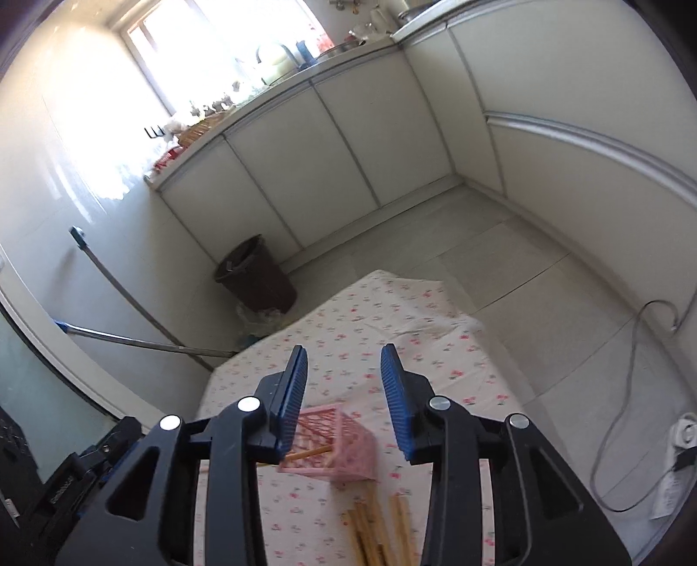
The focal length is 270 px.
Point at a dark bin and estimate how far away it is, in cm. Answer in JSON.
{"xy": [248, 272], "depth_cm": 93.7}
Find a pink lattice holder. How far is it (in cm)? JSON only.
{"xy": [325, 425], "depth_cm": 27.6}
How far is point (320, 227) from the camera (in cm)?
118.8
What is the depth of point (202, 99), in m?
1.164
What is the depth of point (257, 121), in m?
0.864
